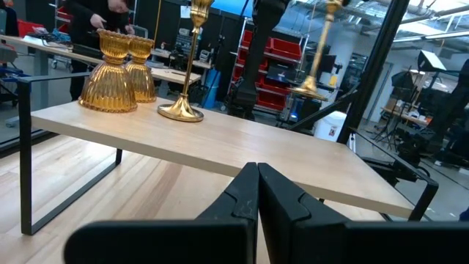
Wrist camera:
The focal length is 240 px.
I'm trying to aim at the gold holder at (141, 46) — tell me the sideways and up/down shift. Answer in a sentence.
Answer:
Shift it 15.1 cm left and 5.8 cm up.
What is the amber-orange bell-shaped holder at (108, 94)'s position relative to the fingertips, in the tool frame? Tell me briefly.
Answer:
Roughly 16.6 cm left, 0.3 cm up and 18.8 cm forward.
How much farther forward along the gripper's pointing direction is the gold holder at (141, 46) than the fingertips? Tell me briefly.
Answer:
Close to 27.2 cm.
